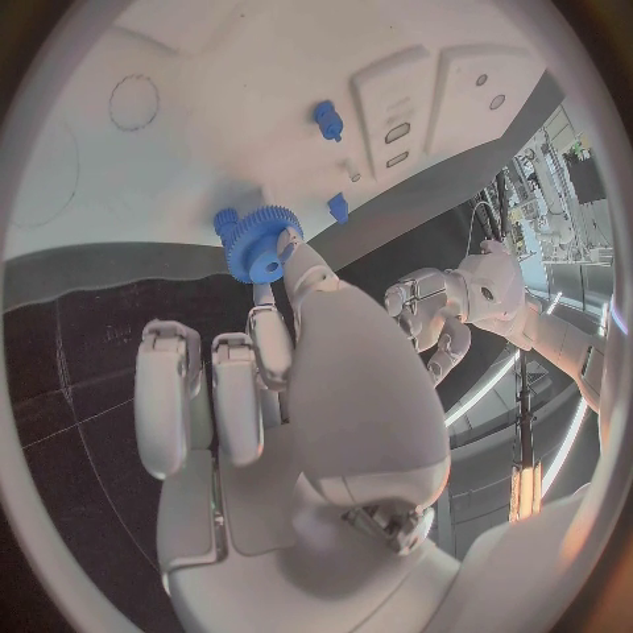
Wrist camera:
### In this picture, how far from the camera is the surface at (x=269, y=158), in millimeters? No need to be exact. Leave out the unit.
102

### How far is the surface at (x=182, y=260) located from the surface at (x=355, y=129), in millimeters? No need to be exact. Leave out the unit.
187

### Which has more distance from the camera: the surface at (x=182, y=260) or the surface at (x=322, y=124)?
surface at (x=182, y=260)

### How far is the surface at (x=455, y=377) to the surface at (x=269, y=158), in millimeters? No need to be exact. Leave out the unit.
1443

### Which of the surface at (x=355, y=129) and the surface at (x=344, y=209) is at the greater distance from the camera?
surface at (x=344, y=209)

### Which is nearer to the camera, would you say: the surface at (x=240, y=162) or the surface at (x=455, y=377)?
surface at (x=240, y=162)

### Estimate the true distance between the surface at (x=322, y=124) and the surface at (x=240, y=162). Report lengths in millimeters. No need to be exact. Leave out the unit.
55

